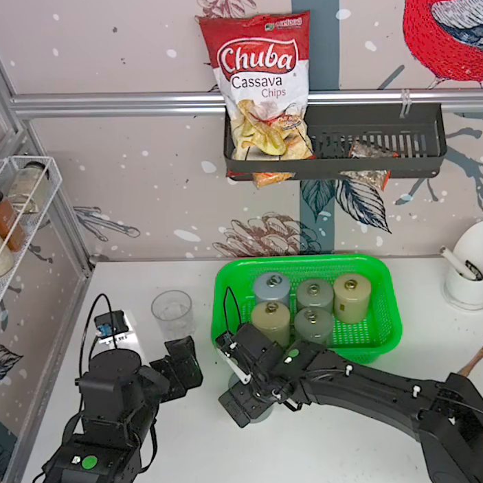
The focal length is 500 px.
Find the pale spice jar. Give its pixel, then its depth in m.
(25, 181), 0.875 m
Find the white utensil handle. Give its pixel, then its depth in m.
(462, 268), 1.061 m
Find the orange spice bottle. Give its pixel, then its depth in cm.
(1, 214), 76.3 cm
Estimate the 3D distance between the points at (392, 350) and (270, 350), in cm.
31.5
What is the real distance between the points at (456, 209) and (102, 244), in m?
0.870
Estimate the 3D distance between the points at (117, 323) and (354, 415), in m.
0.328
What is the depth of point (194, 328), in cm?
108.7
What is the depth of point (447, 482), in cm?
56.4
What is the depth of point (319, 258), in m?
1.091
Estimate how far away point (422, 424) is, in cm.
54.7
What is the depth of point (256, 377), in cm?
78.5
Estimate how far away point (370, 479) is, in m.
0.882
